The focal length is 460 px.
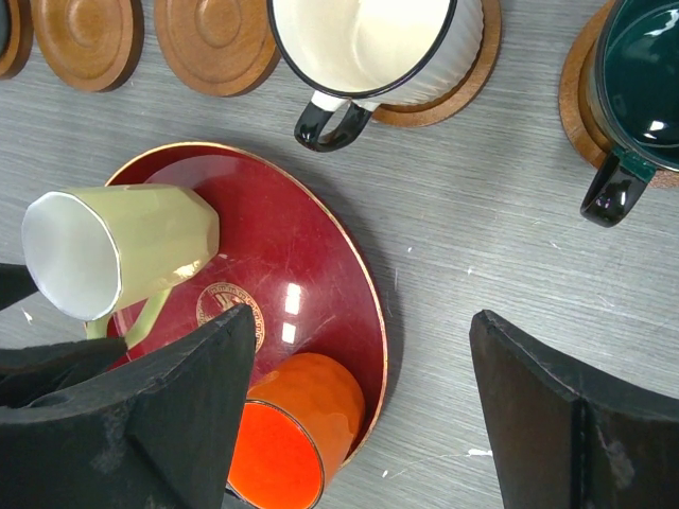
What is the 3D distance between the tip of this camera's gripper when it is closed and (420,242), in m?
0.18

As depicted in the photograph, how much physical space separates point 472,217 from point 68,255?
0.26 m

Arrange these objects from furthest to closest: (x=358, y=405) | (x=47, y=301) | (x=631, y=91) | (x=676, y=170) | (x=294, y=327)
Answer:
1. (x=47, y=301)
2. (x=294, y=327)
3. (x=358, y=405)
4. (x=631, y=91)
5. (x=676, y=170)

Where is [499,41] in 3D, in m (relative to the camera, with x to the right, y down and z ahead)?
(0.093, -0.124, 0.262)

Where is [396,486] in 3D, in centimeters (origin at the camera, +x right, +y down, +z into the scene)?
(4.8, 19.4, 37.7)

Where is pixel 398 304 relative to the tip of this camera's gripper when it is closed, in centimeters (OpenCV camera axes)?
(3.7, 1.7, 18.9)

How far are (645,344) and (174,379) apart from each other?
0.955 feet

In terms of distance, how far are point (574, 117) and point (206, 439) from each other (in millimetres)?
249

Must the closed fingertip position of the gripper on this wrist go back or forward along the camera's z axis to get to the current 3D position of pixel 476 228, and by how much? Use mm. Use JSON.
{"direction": "forward", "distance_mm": 152}

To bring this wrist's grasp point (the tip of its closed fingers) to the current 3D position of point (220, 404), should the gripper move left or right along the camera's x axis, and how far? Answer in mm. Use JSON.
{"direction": "left", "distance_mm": 37}

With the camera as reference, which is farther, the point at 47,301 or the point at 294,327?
the point at 47,301

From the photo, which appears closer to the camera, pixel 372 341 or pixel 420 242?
pixel 420 242

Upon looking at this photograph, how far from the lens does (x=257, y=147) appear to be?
35.6cm

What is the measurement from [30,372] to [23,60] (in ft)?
1.05

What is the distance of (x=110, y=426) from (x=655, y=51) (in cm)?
29.1

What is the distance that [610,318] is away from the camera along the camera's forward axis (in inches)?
10.96

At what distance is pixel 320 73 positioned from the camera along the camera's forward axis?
8.63 inches

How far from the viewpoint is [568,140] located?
266mm

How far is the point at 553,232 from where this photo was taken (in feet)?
0.92

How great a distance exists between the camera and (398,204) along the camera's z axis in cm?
31.9

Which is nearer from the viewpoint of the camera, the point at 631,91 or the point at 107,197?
the point at 631,91

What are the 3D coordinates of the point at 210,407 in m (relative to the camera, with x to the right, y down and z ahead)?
(-0.030, 0.036, 0.109)

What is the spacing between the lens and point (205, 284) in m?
0.41

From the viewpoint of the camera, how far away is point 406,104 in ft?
0.86

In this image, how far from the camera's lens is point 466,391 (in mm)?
331

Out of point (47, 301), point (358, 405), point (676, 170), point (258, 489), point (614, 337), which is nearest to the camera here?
point (676, 170)

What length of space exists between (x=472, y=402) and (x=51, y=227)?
30.7cm
